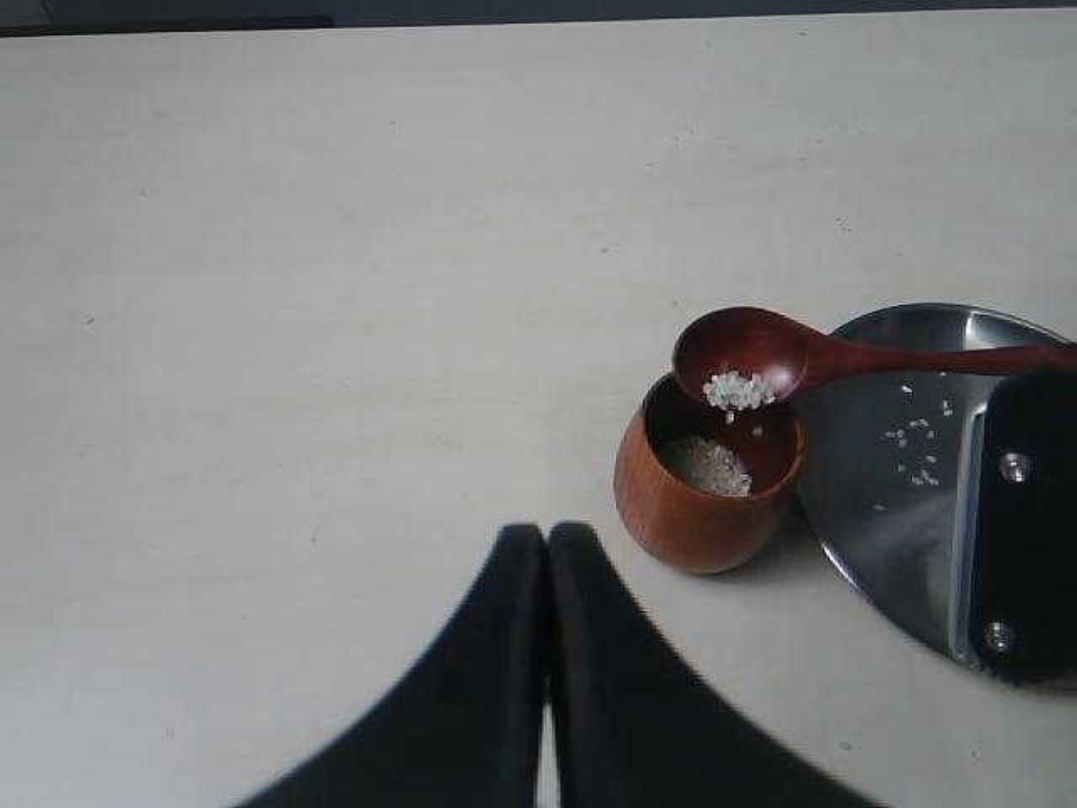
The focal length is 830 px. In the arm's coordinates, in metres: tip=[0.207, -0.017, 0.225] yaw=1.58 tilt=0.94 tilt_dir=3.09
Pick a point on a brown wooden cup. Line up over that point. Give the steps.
Brown wooden cup: at (699, 507)
Going straight down, the gripper lands at: (484, 794)
Gap right in the picture ≈ 0.079 m
Gap up in the picture ≈ 0.092 m
Picture right, in the arm's axes = (cos(yaw), sin(yaw)) = (cos(1.58), sin(1.58)) = (-0.009, 1.000)
Picture up, in the arm's axes = (-sin(yaw), cos(yaw)) = (-1.000, -0.009)
Move = gap right × picture right + gap up × picture up = 0.079 × (-0.009, 1.000) + 0.092 × (-1.000, -0.009) = (-0.093, 0.078) m
Target = tip + move = (0.207, -0.017) + (-0.093, 0.078) = (0.114, 0.061) m
Length of the move = √((-0.093)² + 0.078²) = 0.121 m
Lined up already (within 0.02 m)? 0.121 ≥ 0.02, so no
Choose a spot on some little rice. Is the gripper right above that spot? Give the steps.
Little rice: at (736, 393)
Going straight down, the gripper lands at: (484, 794)
Gap right in the picture ≈ 0.095 m
Gap up in the picture ≈ 0.137 m
Picture right, in the arm's axes = (cos(yaw), sin(yaw)) = (cos(1.58), sin(1.58)) = (-0.009, 1.000)
Picture up, in the arm's axes = (-sin(yaw), cos(yaw)) = (-1.000, -0.009)
Move = gap right × picture right + gap up × picture up = 0.095 × (-0.009, 1.000) + 0.137 × (-1.000, -0.009) = (-0.138, 0.094) m
Target = tip + move = (0.207, -0.017) + (-0.138, 0.094) = (0.069, 0.077) m
Length of the move = √((-0.138)² + 0.094²) = 0.167 m
Lined up (within 0.02 m)? 0.167 ≥ 0.02, so no
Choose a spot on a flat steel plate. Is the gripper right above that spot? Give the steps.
Flat steel plate: at (892, 507)
Going straight down, the gripper lands at: (484, 794)
Gap right in the picture ≈ 0.195 m
Gap up in the picture ≈ 0.125 m
Picture right, in the arm's axes = (cos(yaw), sin(yaw)) = (cos(1.58), sin(1.58)) = (-0.009, 1.000)
Picture up, in the arm's axes = (-sin(yaw), cos(yaw)) = (-1.000, -0.009)
Move = gap right × picture right + gap up × picture up = 0.195 × (-0.009, 1.000) + 0.125 × (-1.000, -0.009) = (-0.127, 0.194) m
Target = tip + move = (0.207, -0.017) + (-0.127, 0.194) = (0.080, 0.177) m
Length of the move = √((-0.127)² + 0.194²) = 0.232 m
Lined up (within 0.02 m)? 0.232 ≥ 0.02, so no
